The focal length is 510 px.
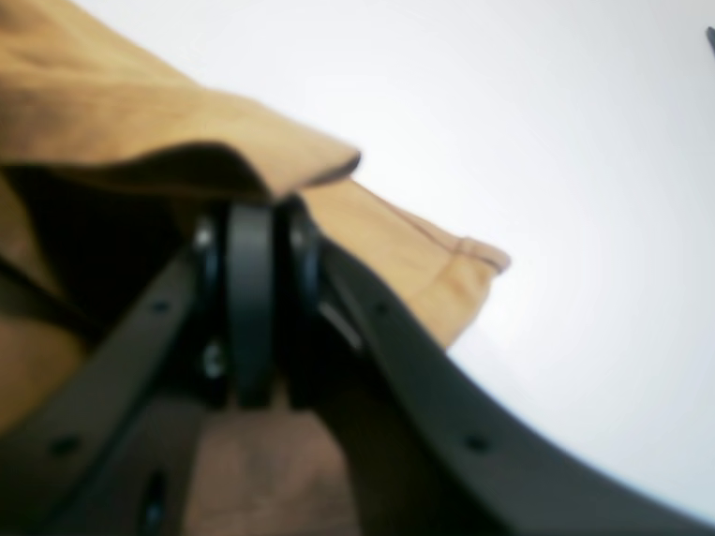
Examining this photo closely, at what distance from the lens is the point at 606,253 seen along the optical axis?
36.2 centimetres

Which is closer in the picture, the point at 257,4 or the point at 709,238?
the point at 257,4

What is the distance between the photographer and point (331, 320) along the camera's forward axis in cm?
8.7

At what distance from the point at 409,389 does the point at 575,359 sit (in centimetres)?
27.2

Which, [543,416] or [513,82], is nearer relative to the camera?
[543,416]

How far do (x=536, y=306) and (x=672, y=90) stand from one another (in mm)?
312

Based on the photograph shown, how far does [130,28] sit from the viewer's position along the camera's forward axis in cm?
23.0

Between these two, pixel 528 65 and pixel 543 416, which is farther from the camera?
pixel 528 65

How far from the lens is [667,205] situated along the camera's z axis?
418mm

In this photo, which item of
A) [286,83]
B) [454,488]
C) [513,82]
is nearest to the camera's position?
[454,488]

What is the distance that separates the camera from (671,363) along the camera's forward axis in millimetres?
352

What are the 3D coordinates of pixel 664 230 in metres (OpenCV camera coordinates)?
(0.212, -0.026, 0.403)

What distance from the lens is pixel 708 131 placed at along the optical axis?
1.644ft

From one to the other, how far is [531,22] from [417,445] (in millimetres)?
448

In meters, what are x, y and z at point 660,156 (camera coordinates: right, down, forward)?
(0.229, -0.087, 0.441)

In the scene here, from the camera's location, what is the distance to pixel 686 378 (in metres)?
0.35

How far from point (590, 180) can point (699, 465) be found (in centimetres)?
18.5

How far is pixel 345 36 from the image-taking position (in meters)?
0.32

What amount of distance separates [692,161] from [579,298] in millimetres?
216

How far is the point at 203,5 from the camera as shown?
0.863 feet

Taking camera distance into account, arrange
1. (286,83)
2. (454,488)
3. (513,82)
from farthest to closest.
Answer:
1. (513,82)
2. (286,83)
3. (454,488)

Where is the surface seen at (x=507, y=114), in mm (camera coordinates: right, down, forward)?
(98, -103, 368)

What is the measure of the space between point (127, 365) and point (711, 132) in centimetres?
56.6
